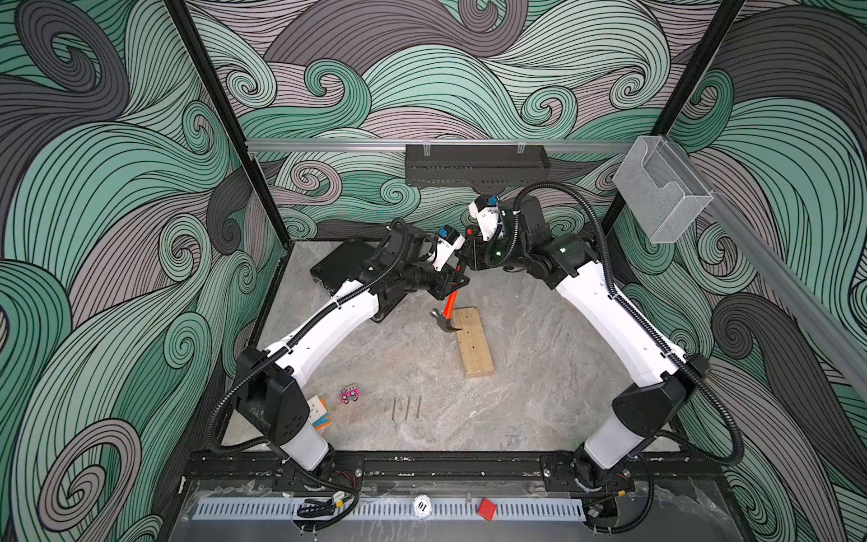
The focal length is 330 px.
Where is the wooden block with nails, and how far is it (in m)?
(477, 359), 0.891 m
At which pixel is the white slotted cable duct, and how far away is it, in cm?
(204, 509), 71.1 cm
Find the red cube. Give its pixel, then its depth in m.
(487, 509), 0.690 m
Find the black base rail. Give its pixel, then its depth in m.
(240, 471), 0.764 m
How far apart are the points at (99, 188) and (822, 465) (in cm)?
133.4
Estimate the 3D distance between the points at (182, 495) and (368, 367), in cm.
47.7
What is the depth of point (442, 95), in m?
0.876
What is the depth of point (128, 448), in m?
0.621
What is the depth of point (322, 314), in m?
0.500
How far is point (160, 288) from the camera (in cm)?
69.4
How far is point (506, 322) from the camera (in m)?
1.015
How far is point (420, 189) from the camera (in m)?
1.119
